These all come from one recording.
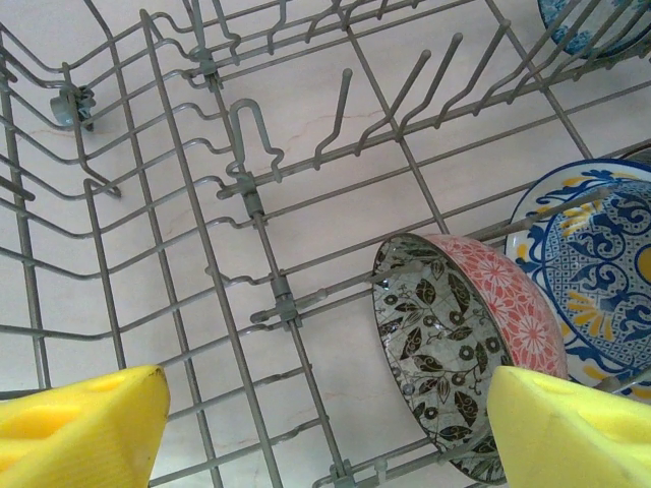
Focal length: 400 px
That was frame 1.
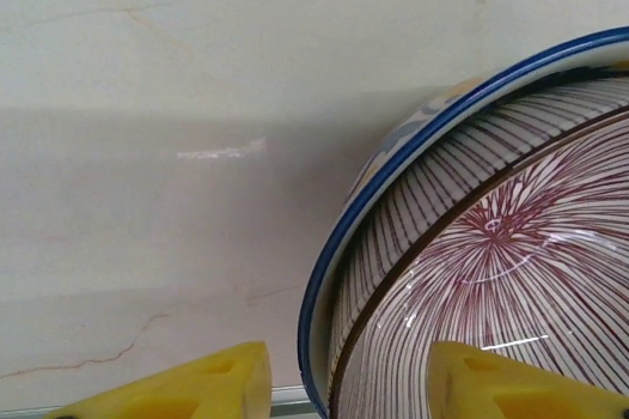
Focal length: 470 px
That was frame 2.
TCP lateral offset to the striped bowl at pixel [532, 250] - right 5.6 cm
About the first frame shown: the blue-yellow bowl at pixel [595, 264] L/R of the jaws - right
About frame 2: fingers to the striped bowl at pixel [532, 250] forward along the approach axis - 5.2 cm
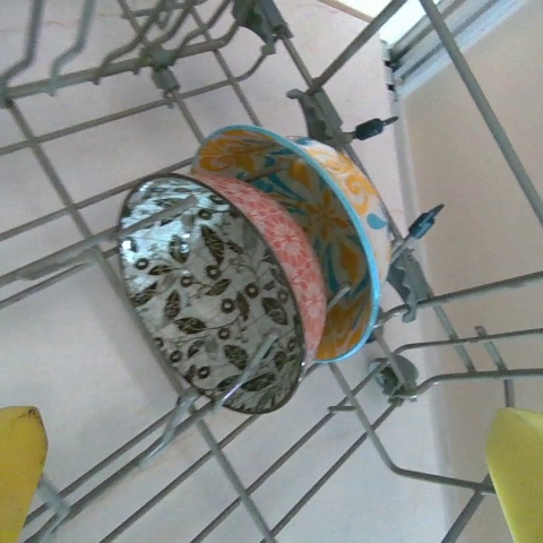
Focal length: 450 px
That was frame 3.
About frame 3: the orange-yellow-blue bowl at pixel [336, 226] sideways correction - right 3.7 cm
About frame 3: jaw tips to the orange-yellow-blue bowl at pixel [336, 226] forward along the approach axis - 15.0 cm
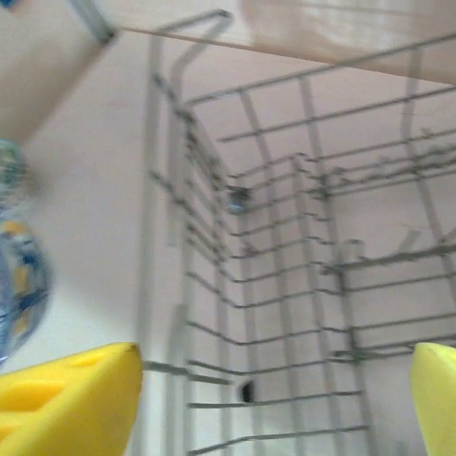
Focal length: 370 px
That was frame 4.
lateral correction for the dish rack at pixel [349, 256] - right
